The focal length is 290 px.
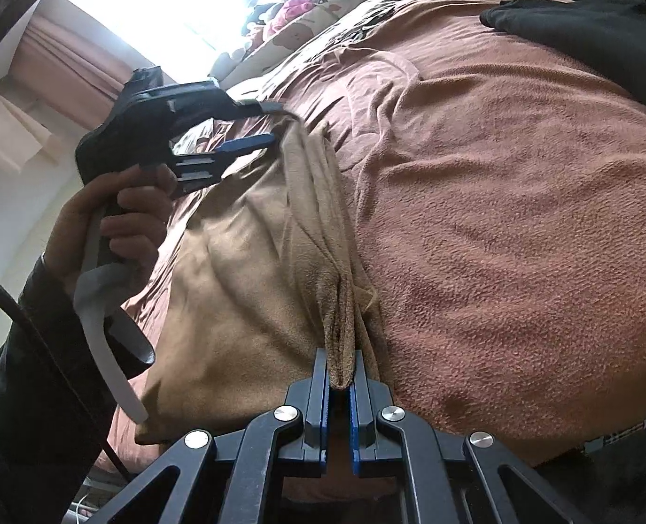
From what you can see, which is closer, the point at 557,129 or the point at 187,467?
the point at 187,467

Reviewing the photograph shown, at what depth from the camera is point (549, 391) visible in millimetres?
74

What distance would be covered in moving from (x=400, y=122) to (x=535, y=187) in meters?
0.137

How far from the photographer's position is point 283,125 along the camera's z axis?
244 millimetres

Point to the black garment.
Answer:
[600, 37]

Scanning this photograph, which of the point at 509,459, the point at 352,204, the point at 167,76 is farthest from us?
the point at 167,76

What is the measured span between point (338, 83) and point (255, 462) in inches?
19.41

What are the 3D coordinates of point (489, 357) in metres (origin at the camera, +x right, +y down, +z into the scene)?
(0.063, 0.036, 0.095)

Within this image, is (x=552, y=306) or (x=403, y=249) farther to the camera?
(x=403, y=249)

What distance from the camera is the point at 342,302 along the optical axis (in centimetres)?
13.0

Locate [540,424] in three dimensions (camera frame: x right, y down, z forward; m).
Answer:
(0.076, 0.056, 0.071)

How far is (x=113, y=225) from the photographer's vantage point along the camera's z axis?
0.159 meters

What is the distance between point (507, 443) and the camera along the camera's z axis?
7.5 cm

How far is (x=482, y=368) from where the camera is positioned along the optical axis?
9.5 centimetres

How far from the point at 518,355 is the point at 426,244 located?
75mm

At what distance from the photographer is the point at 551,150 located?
0.396 ft

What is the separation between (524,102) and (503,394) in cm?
19.1

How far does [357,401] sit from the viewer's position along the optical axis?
0.088 m
